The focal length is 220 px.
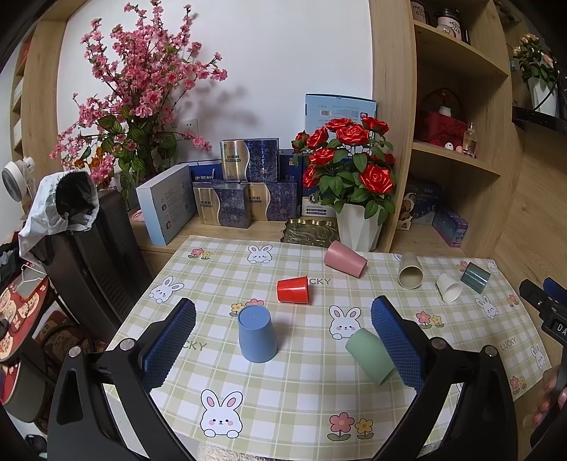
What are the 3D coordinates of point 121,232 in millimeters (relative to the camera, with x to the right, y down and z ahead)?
(-573, -12, 621)

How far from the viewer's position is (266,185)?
0.801m

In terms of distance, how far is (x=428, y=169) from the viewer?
79.8 centimetres

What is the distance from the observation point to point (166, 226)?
0.728m

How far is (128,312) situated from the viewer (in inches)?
25.27

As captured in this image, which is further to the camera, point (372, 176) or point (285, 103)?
point (285, 103)

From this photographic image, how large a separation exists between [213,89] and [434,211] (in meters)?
1.143

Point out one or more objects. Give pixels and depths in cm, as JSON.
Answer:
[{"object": "blue cup", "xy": [256, 333], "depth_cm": 31.7}]

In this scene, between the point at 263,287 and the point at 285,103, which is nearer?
the point at 263,287

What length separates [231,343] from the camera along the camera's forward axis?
0.393m

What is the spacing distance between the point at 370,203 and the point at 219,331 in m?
0.457

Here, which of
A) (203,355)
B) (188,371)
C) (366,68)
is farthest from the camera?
(366,68)

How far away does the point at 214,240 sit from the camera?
0.716 m

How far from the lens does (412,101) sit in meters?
0.406

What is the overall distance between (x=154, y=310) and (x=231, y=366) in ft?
0.805

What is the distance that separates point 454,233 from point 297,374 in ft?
2.611

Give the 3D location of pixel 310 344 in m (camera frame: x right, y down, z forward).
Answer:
(0.056, 0.215, 0.392)

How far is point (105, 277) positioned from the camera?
1.765 ft
